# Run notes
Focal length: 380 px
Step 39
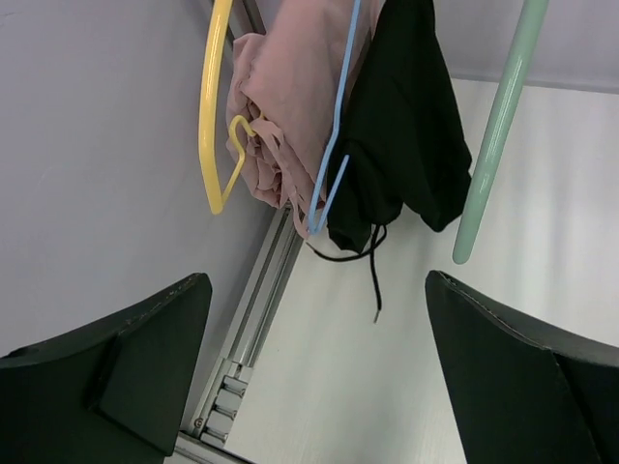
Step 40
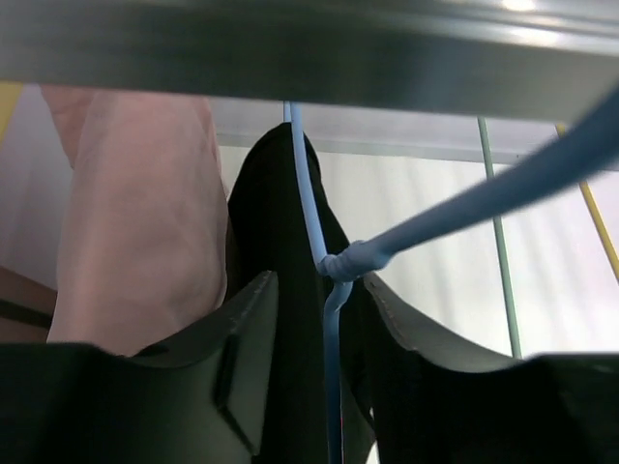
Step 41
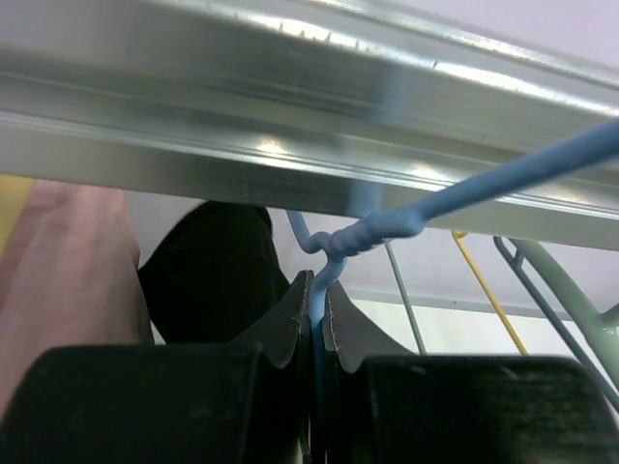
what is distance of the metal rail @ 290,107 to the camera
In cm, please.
7.5 cm

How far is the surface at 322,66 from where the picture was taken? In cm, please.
6.9 cm

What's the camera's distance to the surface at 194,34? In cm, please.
6.4 cm

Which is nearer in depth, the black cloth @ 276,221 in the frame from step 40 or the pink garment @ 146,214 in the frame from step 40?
the pink garment

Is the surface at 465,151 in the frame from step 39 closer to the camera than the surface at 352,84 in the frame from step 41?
no

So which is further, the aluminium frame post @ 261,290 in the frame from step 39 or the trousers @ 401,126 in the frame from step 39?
the aluminium frame post

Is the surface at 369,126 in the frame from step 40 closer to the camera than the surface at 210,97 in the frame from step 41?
no

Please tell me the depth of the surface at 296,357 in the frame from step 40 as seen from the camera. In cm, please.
19.6 cm

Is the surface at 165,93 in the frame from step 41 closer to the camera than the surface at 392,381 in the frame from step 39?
yes

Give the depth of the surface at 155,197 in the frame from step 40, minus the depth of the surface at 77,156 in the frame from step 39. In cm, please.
-13.4 cm

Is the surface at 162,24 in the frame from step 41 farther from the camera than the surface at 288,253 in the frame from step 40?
no

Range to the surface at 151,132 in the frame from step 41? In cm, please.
7.4 cm

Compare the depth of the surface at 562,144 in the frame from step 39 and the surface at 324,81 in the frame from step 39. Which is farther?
the surface at 562,144 in the frame from step 39

